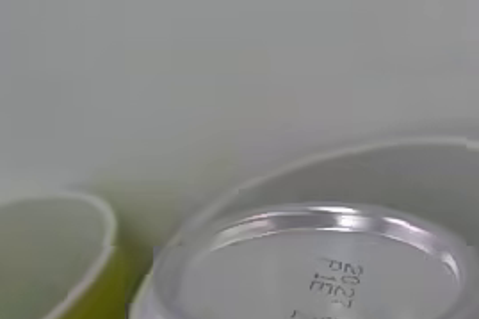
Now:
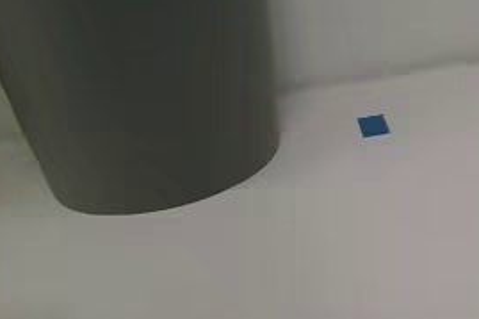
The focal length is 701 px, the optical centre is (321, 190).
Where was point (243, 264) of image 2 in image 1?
out of view
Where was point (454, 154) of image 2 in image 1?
out of view
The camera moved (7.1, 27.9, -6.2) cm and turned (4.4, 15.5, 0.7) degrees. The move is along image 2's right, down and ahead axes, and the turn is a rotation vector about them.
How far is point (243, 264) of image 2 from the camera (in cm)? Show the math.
Match in image 1: out of view, so can't triangulate
Depth ≈ 35.2 cm
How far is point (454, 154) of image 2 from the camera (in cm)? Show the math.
Match in image 1: out of view, so can't triangulate
Depth ≈ 43.4 cm
